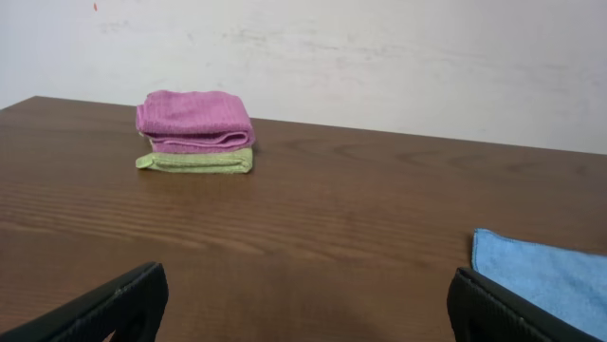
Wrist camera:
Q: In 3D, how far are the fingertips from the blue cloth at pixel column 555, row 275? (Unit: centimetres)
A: 37.2
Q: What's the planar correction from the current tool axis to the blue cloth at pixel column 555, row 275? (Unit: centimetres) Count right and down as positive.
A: 27.4, 17.7
